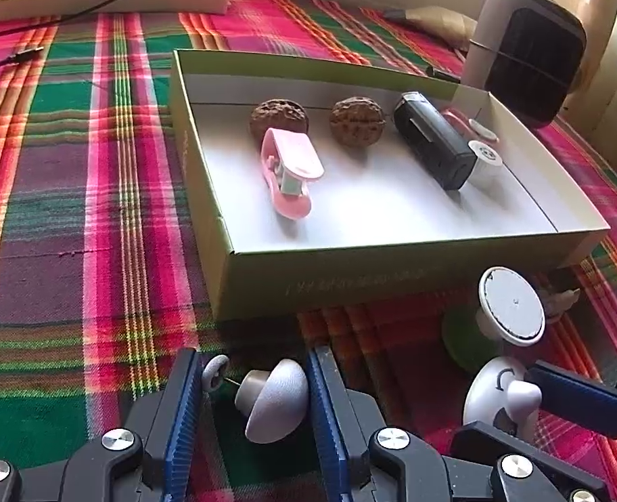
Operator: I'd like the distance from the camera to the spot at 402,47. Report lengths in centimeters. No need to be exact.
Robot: 44 centimeters
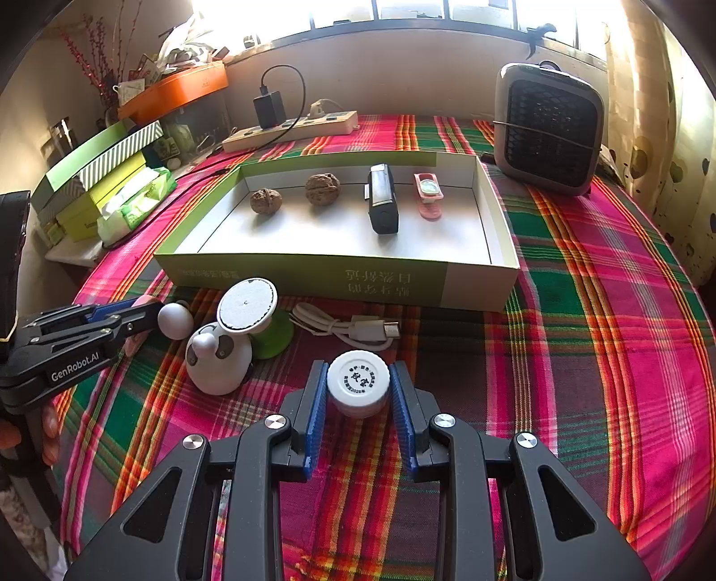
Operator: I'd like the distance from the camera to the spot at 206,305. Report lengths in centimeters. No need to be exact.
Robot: 18 centimeters
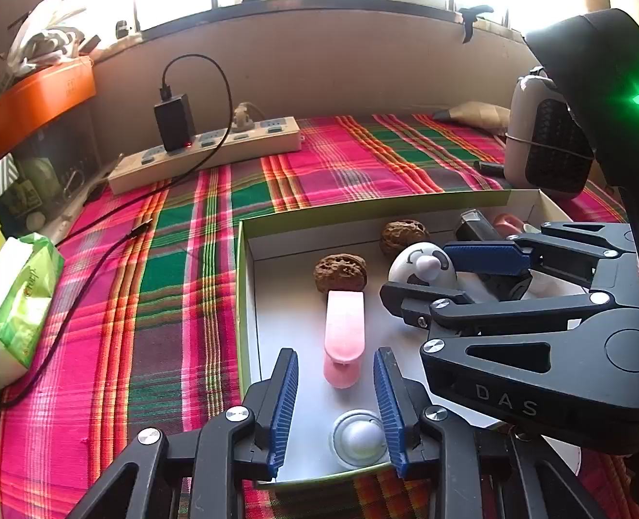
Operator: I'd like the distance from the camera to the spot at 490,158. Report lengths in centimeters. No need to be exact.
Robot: 34 centimeters
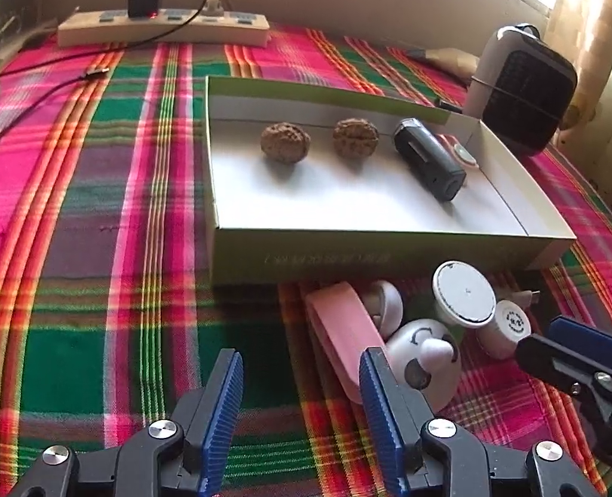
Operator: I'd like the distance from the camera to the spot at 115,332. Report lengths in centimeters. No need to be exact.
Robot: 13 centimeters
